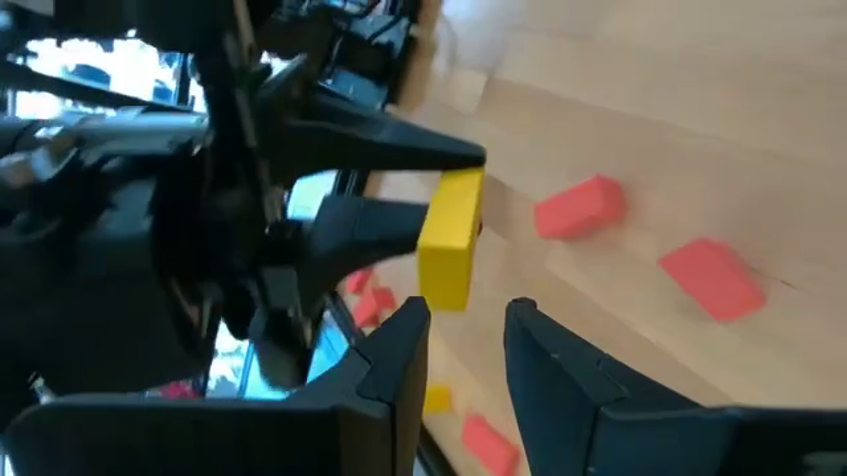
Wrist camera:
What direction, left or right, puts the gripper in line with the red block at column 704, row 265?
right
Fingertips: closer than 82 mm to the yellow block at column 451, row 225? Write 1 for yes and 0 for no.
1
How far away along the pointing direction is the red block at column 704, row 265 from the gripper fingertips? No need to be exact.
roughly 0.14 m
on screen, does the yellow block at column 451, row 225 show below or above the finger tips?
above
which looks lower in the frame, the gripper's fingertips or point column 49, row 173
the gripper's fingertips
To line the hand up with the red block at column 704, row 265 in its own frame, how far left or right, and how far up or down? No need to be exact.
right: 0.15 m / down: 0.04 m
